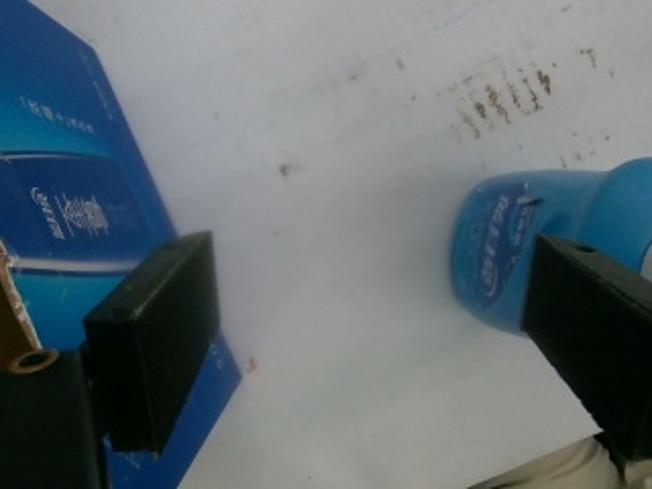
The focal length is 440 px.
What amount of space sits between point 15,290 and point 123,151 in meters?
0.147

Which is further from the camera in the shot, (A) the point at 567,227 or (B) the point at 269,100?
(B) the point at 269,100

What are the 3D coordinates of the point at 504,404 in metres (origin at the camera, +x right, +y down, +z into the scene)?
(0.123, 0.110, 0.304)

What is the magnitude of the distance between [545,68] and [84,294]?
0.972 feet

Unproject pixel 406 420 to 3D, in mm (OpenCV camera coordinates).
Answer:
(56, 122, 306)

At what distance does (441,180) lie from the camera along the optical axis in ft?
0.962

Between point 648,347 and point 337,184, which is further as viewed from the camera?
point 337,184

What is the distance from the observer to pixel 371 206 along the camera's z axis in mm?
295

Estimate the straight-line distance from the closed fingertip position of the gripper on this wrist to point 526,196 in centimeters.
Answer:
11.9

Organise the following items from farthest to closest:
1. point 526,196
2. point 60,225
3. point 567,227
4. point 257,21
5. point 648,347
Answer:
point 257,21 → point 526,196 → point 60,225 → point 567,227 → point 648,347

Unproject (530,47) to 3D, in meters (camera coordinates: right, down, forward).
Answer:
(0.133, -0.128, 0.286)

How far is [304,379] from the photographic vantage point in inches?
12.02

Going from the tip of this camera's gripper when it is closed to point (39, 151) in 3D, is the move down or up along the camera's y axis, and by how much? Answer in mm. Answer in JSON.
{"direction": "up", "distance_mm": 45}

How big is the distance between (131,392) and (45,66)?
0.691 feet

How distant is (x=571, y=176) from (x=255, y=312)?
8.17 inches

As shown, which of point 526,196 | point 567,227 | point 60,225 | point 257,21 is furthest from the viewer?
point 257,21

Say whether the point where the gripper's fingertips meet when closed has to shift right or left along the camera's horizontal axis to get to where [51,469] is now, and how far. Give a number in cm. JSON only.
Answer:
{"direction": "left", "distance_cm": 4.1}

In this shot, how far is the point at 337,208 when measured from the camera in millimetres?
296

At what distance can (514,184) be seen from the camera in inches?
8.76

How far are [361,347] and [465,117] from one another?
16.9 cm

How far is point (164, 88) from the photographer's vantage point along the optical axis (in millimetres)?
292

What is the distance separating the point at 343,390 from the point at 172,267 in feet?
0.801

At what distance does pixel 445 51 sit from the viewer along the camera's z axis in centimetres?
28.7

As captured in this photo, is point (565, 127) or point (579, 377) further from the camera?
point (565, 127)

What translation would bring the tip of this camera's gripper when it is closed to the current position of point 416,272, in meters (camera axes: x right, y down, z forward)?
(0.051, 0.012, 0.186)

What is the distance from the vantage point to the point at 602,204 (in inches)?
5.48

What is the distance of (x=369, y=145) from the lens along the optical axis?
29.2 cm
